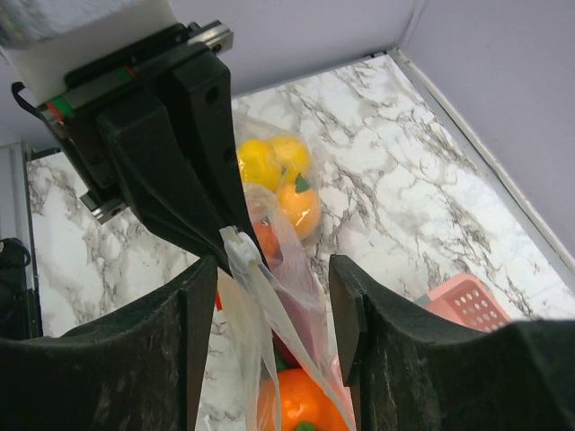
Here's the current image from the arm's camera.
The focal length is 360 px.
What's the range from the camera to point column 543, row 189, in m? 0.537
What's the range from the camera to point column 193, row 373, in m? 0.106
What's the range from the camera to point column 420, row 253, in m? 0.523
What's the range from the camera to point column 114, row 70, in m? 0.124
